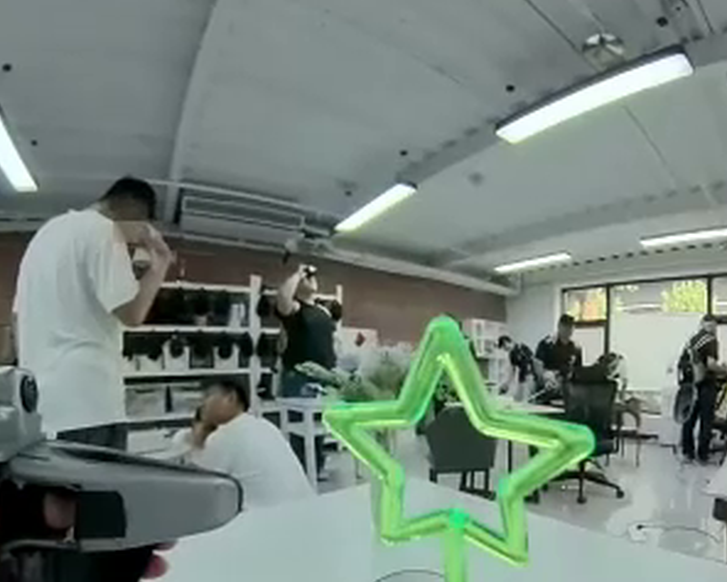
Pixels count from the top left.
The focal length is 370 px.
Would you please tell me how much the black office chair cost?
I'm sorry, but I can't tell the chair's price from the photo.
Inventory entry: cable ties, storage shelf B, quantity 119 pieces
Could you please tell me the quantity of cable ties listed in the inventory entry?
The entry lists 119 pieces of cable ties.
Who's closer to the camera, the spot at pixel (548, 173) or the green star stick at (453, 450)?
The green star stick at (453, 450)
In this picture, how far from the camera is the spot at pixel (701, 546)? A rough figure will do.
1.5 metres
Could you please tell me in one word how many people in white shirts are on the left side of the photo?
Two
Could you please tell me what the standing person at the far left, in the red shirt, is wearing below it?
Sorry, the shirt is actually white; dark bottoms.
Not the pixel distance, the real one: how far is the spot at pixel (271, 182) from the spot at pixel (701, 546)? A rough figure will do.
5.6 metres
